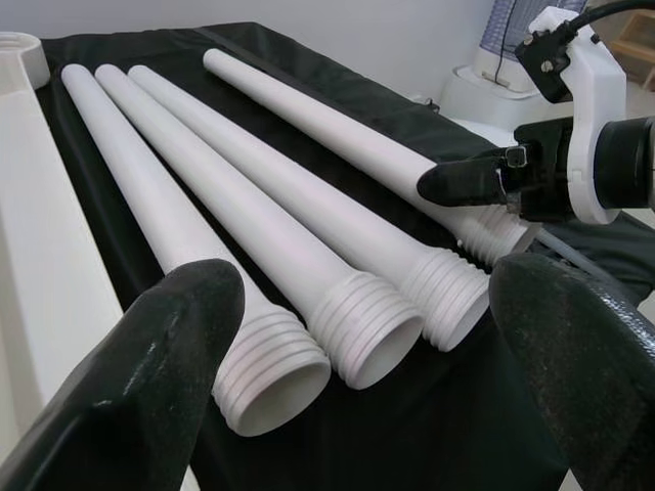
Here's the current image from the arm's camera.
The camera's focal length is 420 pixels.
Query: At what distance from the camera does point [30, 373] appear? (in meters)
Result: 0.164 m
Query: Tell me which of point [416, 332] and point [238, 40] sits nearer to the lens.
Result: Point [416, 332]
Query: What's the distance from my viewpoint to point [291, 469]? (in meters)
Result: 0.167 m
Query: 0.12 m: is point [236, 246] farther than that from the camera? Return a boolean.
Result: True
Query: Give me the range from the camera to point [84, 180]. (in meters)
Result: 0.290 m
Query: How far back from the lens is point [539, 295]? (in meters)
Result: 0.082 m
